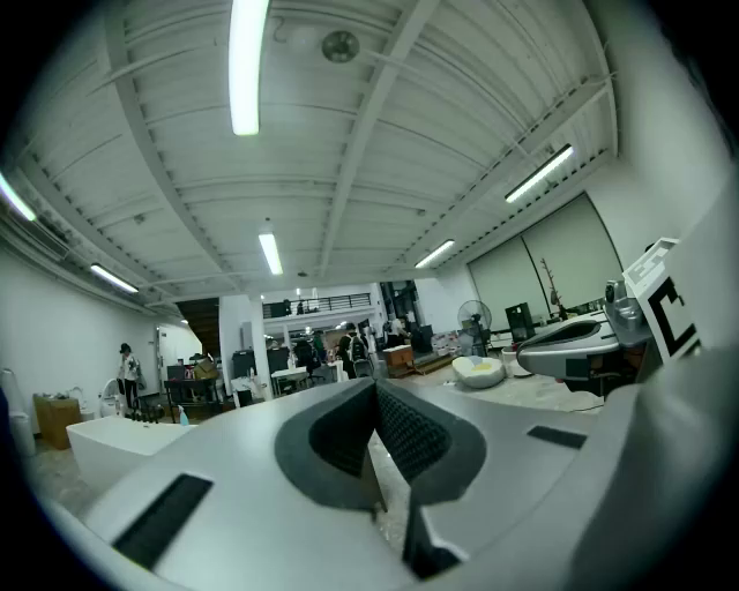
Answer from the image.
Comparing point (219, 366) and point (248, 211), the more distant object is point (219, 366).
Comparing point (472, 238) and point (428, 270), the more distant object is point (428, 270).
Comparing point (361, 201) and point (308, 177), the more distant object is point (361, 201).
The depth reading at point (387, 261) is 13.9 feet.
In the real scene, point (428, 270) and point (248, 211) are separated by 16.6 feet, point to point.
